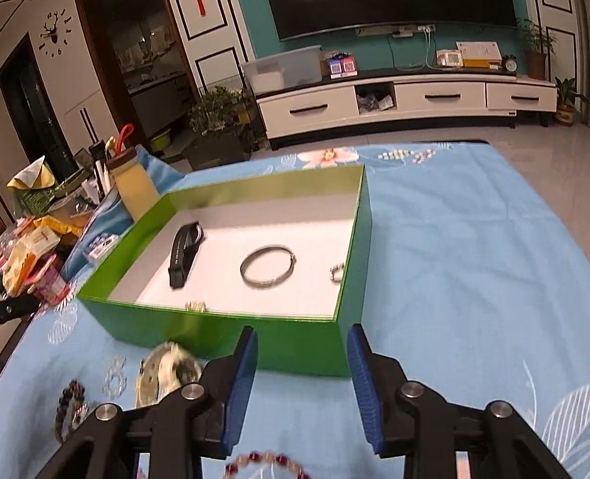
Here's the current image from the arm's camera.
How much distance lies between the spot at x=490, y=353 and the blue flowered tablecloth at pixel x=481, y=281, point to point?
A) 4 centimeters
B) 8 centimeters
B
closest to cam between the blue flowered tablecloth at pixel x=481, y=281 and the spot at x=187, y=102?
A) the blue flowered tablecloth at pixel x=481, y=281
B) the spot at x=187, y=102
A
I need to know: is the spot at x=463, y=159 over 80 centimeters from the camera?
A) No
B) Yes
A
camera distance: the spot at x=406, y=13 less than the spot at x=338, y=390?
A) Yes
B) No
B
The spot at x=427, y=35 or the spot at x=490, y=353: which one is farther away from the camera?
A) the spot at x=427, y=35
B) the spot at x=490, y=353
A
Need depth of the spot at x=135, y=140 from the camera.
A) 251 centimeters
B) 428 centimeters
A
